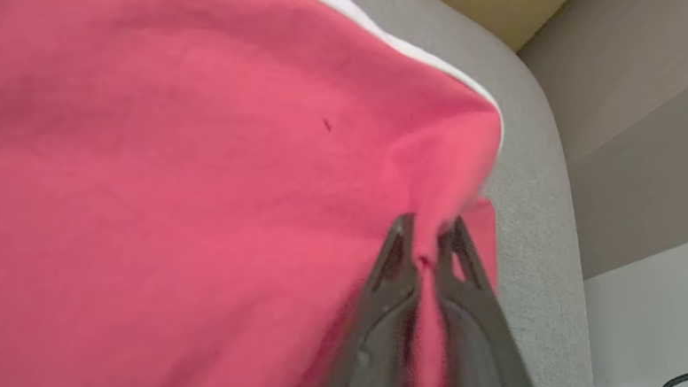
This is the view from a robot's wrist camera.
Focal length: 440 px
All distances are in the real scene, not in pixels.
Between point column 641, row 155 and point column 601, row 144, how far is it?
Close to 1.5 inches.

Which has the larger distance to the camera, point column 580, row 4 or point column 641, row 155?
Point column 580, row 4 is the farther one.

Checking: how far is point column 601, row 144 from my camera right now?
Maybe 13.2 inches.

Check whether the distance from the camera to point column 535, row 176 is below 6 inches.
No.

Need depth of point column 664, row 43 from the camera.
It's 11.6 inches away.

Camera distance of point column 611, row 145?
The camera is 13.1 inches from point column 611, row 145.

